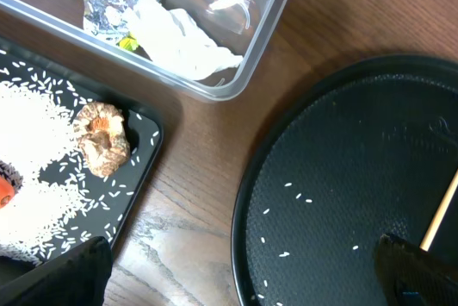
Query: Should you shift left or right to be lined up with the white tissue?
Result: Pretty sure it's left.
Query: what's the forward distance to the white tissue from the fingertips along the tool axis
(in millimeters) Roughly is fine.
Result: Estimated 188 millimetres.
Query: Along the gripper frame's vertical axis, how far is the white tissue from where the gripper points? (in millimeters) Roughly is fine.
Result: Jog 44 millimetres up.
